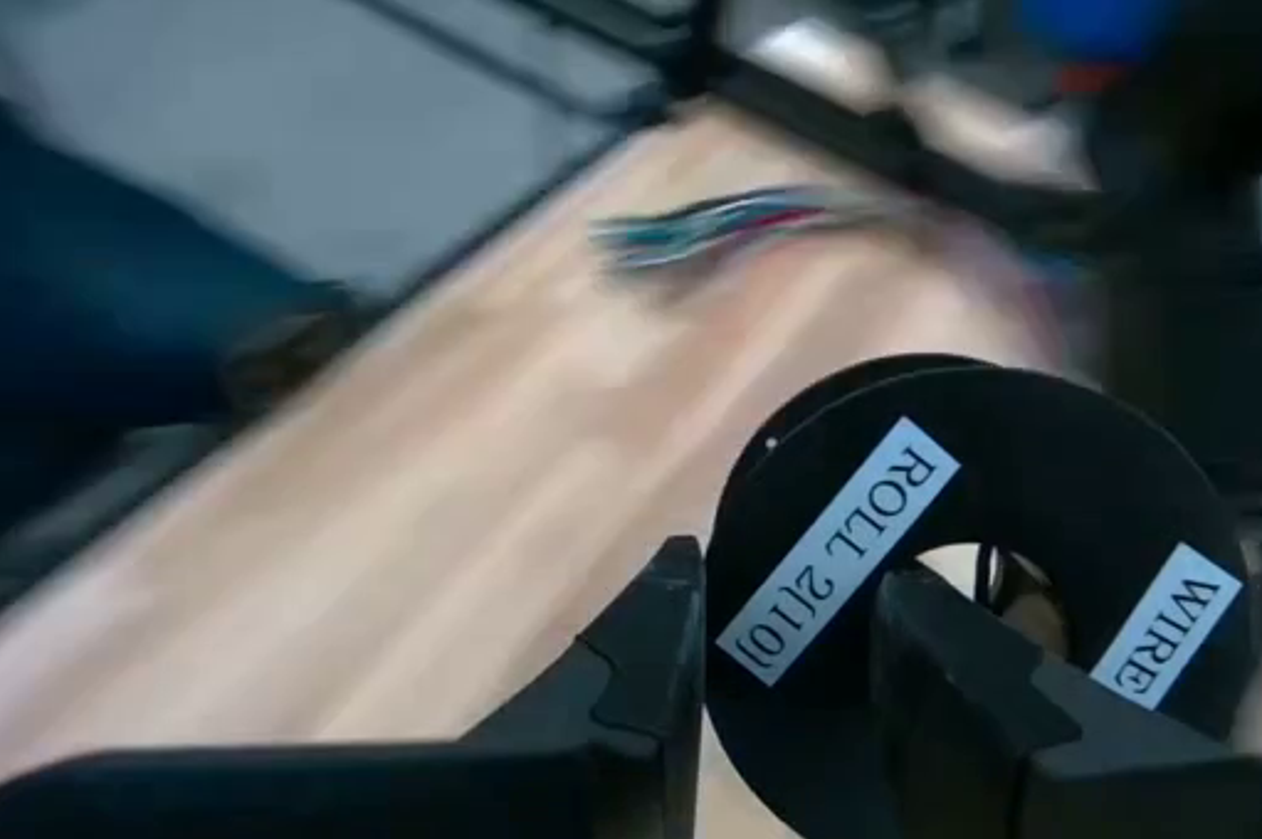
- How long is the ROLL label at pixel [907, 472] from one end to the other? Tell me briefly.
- Tip to tip, the ROLL label at pixel [907, 472] measures about 1.5 in.
